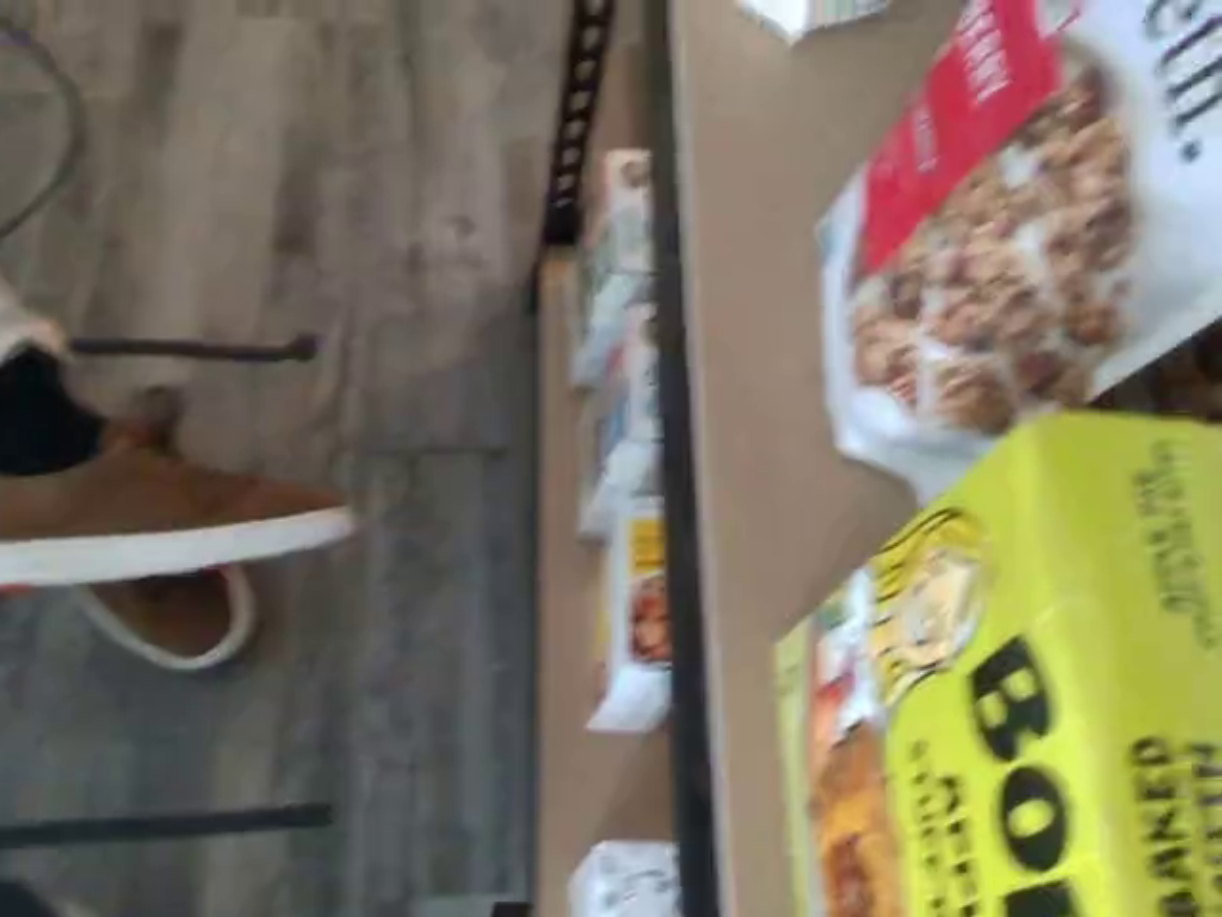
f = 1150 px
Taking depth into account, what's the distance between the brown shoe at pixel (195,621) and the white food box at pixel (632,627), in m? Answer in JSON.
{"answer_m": 0.423}
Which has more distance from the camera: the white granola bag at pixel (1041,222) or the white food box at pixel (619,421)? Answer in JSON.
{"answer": "white food box"}
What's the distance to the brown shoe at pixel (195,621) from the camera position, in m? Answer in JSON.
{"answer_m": 1.008}
